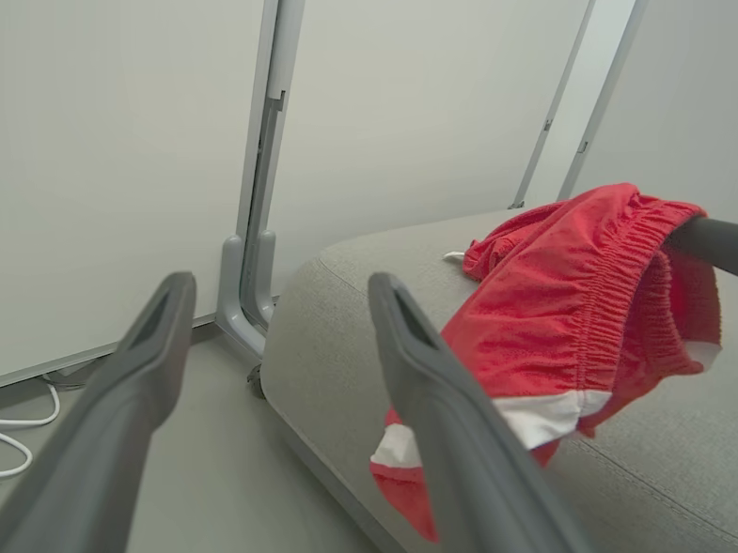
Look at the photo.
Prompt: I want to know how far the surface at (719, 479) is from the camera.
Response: 37.0 centimetres

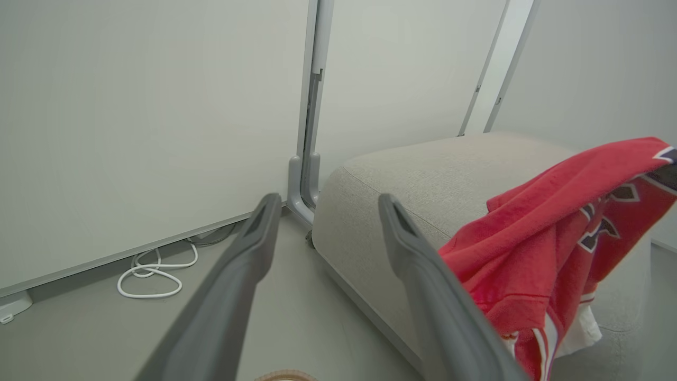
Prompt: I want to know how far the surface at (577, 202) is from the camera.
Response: 17.2 centimetres

